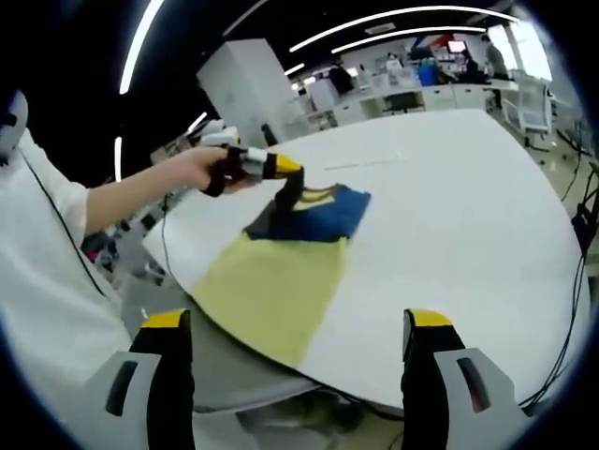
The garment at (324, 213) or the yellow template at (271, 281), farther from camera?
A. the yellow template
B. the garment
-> B.
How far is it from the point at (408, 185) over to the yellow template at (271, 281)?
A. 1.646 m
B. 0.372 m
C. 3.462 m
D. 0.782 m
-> B.
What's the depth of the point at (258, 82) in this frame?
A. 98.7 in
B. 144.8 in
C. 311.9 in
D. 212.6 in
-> A.
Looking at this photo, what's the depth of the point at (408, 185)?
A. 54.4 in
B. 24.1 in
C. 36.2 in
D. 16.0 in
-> D.
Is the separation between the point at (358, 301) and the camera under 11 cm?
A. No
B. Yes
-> A.
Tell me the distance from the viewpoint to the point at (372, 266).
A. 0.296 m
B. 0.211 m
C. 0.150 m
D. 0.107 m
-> A.
